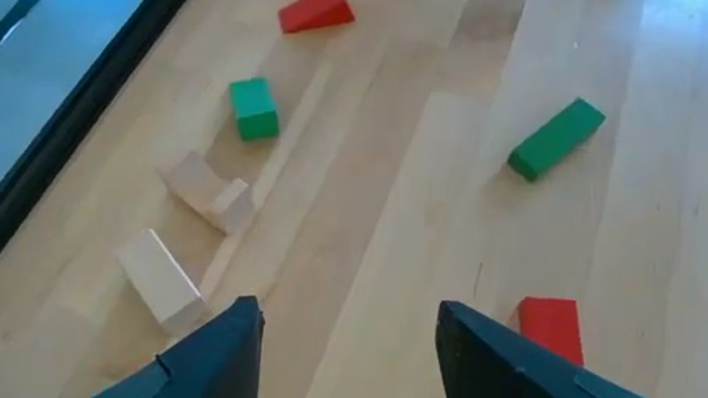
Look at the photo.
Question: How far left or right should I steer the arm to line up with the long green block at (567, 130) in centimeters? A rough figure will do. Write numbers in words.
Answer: right: eighteen centimetres

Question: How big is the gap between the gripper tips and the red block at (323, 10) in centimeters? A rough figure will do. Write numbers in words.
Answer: thirty-nine centimetres

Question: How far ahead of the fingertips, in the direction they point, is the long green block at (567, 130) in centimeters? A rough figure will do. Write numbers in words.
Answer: twenty-seven centimetres

